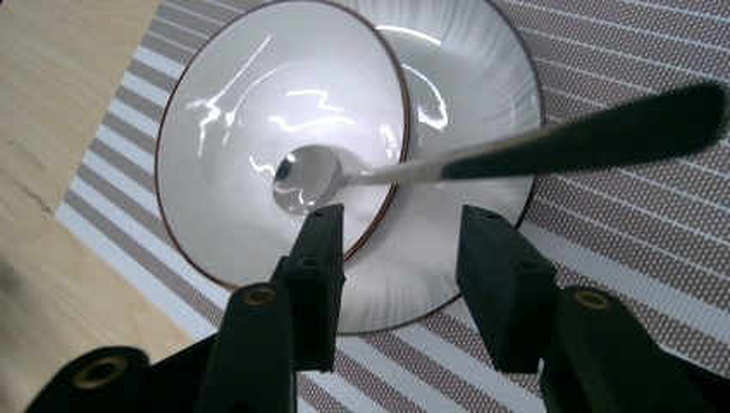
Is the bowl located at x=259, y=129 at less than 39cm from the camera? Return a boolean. true
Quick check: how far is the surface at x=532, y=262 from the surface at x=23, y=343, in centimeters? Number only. 37.5
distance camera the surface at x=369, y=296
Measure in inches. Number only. 7.1
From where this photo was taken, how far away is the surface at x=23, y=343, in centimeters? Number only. 28.5
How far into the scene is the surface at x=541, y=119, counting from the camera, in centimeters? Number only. 15.6
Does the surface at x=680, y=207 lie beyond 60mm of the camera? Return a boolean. true
